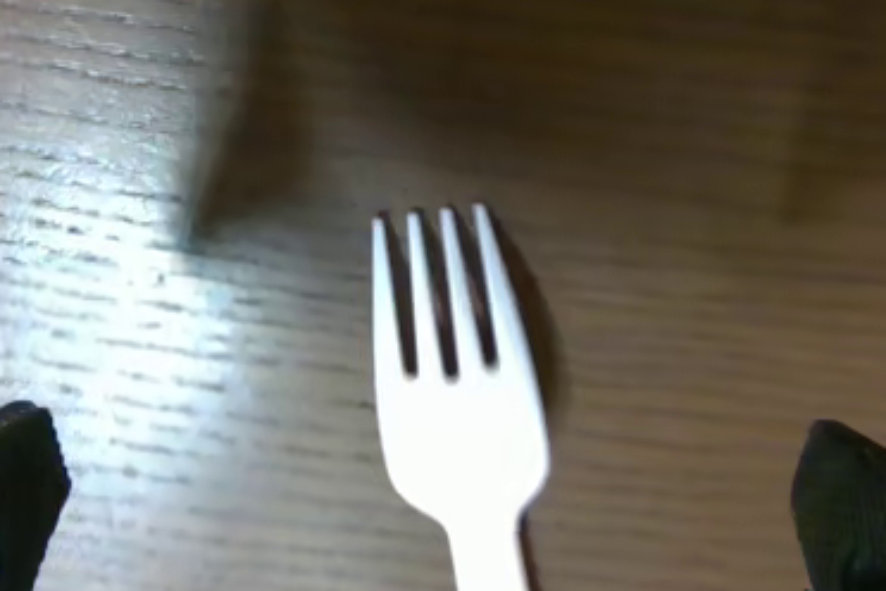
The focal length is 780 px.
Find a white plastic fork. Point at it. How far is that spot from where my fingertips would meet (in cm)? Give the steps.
Where the fingertips would meet: at (415, 478), depth ≈ 9.5 cm
White plastic fork: at (458, 422), depth ≈ 12.1 cm
Forward = object depth - fingertip depth = 12.1 - 9.5 = 2.6 cm
Right of the fingertips ≈ 0.7 cm
Down from the fingertips ≈ 0.1 cm
Total distance = sqrt(forward^2 + right^2 + down^2) = sqrt(2.6^2 + 0.7^2 + 0.1^2) = 2.7 cm
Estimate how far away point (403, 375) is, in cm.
11.9
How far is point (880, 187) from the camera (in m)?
0.117
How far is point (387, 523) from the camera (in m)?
0.137
